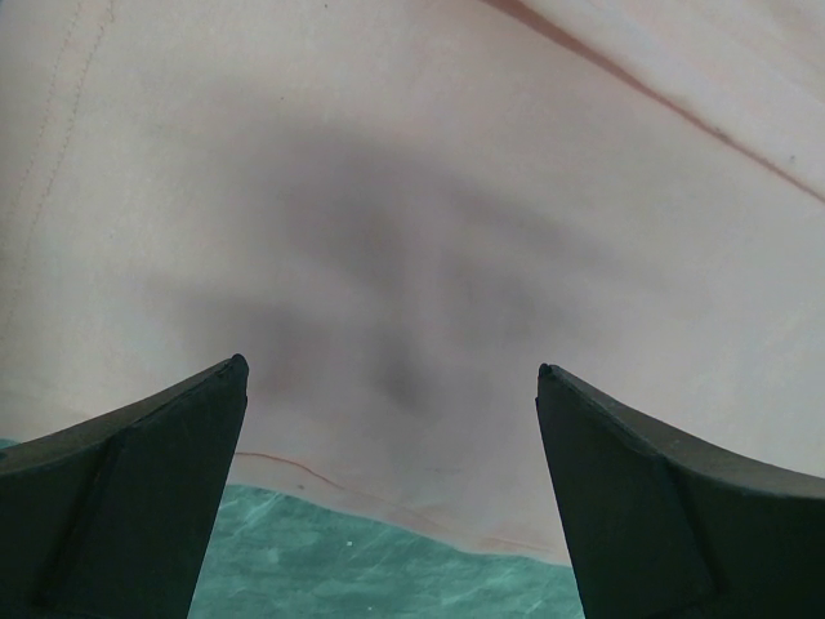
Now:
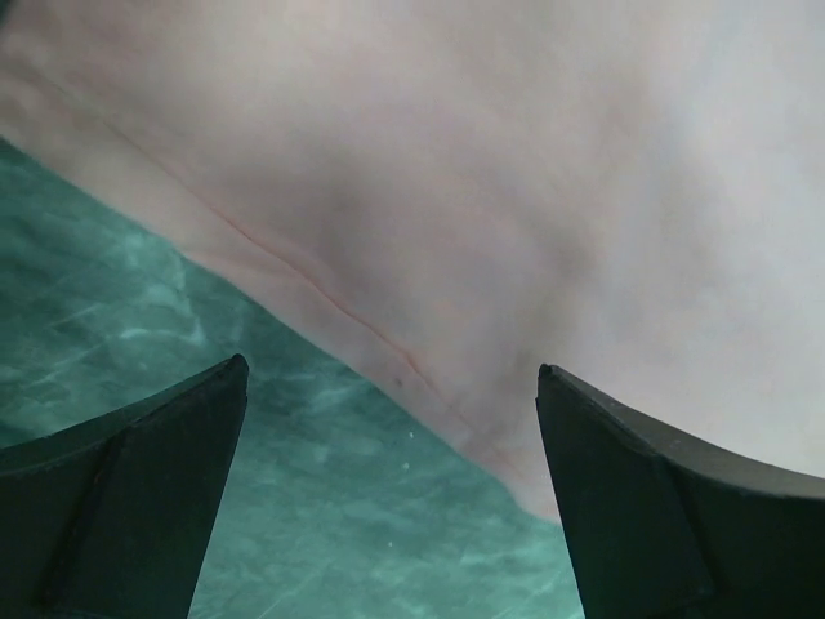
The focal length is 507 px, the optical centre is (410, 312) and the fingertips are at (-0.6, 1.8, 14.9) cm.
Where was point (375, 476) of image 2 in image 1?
[328, 559]
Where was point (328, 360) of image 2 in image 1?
[240, 487]
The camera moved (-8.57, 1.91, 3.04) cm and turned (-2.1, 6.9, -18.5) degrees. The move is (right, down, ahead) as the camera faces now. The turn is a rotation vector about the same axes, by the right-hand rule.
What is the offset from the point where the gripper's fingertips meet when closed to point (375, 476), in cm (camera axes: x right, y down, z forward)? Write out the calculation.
Same point in image 1: (328, 559)
Lens distortion: small
With the camera's turn undone = (328, 559) rotated by (2.1, -6.9, 18.5) degrees = (193, 496)
Disparity in x = 193 - 375 = -182 px
Pixels from centre = 193 - 410 = -217 px
Depth = (focal length * move right - pixels from centre * move ahead) / disparity = (507 * (-8.57) - (-217) * 3.04) / (-182) = (-4344.99 - (-659.68)) / (-182) = -3685.31 / (-182) = 20.2 cm
Right of the camera = (x - centre x) * depth / focal length = (375 - 410) * 20.2 / 507 = -1.4 cm
Down from the camera = (y - centre y) * depth / focal length = (476 - 312) * 20.2 / 507 = 6.5 cm
Offset = (right, down, depth) - fingertips = (-1.4, 6.5, 20.2) - (-0.6, 1.8, 14.9) = (-0.8, 4.7, 5.3) cm
Would closing now pinch that exact spot? no
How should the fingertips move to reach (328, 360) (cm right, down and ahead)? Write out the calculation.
Same point in image 1: (240, 487)
Lens distortion: small
With the camera's turn undone = (240, 487) rotated by (2.1, -6.9, 18.5) degrees = (125, 400)
Disparity in x = 125 - 328 = -203 px
Pixels from centre = 125 - 410 = -285 px
Depth = (focal length * move right - pixels from centre * move ahead) / disparity = (507 * (-8.57) - (-285) * 3.04) / (-203) = (-4344.99 - (-866.4)) / (-203) = -3478.59 / (-203) = 17.1 cm
Right of the camera = (x - centre x) * depth / focal length = (328 - 410) * 17.1 / 507 = -2.8 cm
Down from the camera = (y - centre y) * depth / focal length = (360 - 312) * 17.1 / 507 = 1.6 cm
Offset = (right, down, depth) - fingertips = (-2.8, 1.6, 17.1) - (-0.6, 1.8, 14.9) = (-2.2, -0.2, 2.2) cm
Would closing now pinch that exact spot? maybe
